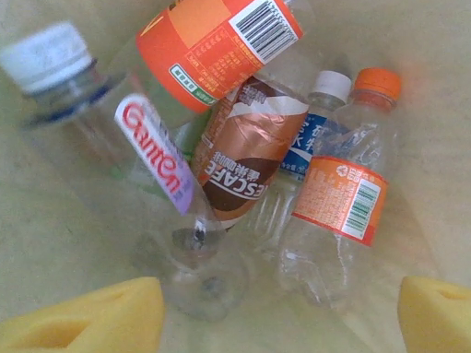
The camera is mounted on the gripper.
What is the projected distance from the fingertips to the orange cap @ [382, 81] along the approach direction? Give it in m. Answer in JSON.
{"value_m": 0.166}
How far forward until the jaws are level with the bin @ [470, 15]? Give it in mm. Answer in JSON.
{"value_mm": 107}
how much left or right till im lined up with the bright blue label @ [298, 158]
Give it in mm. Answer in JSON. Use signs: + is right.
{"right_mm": 15}
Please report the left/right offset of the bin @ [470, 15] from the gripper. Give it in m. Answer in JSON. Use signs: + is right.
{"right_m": 0.087}
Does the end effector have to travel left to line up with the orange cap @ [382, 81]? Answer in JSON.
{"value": false}
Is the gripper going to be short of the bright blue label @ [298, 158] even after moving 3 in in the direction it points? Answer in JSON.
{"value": true}
